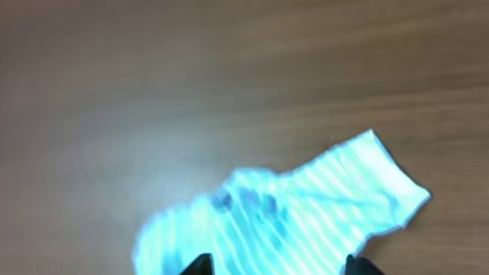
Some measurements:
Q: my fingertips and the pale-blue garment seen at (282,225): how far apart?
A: 6.7 inches.
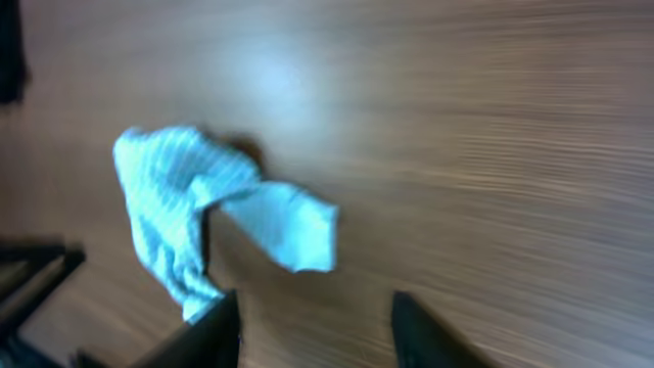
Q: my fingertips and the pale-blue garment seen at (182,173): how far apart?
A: 10.9 inches.
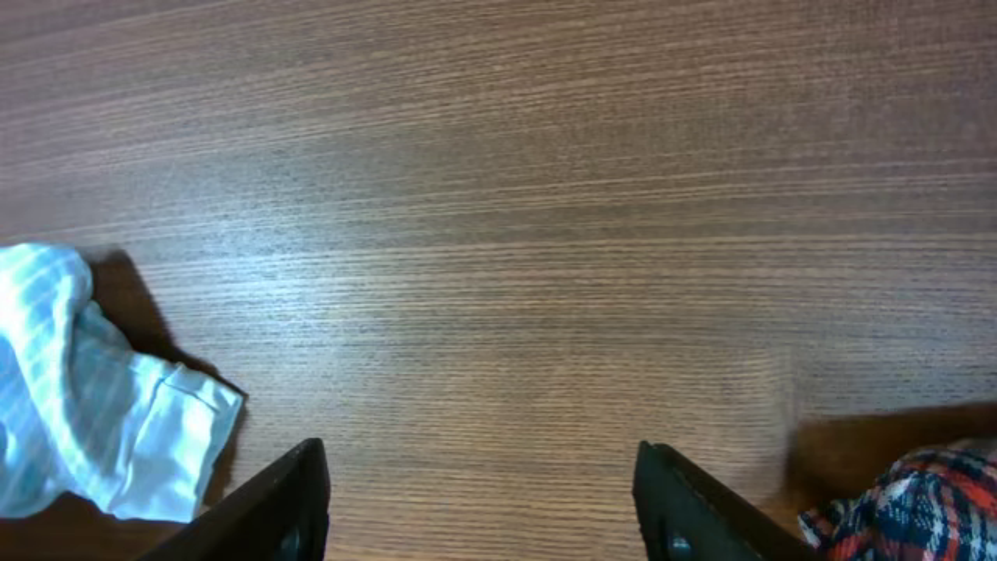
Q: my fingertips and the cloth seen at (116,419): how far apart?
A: 8.7 inches.
